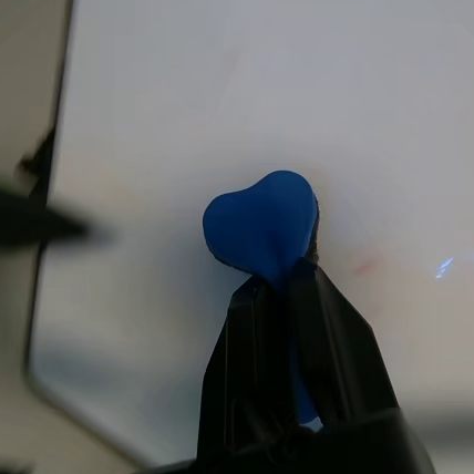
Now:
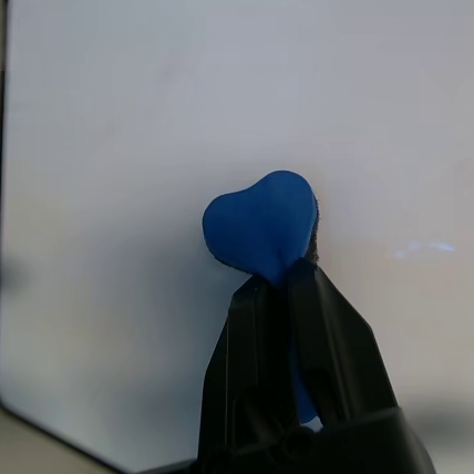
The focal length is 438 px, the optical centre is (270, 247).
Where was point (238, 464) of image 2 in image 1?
on the gripper
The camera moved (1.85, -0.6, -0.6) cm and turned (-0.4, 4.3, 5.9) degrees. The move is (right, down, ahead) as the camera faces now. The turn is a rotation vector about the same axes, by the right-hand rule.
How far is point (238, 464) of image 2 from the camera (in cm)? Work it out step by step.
Match in image 1: it moves with the camera, so can't triangulate
Depth ≈ 6.9 cm
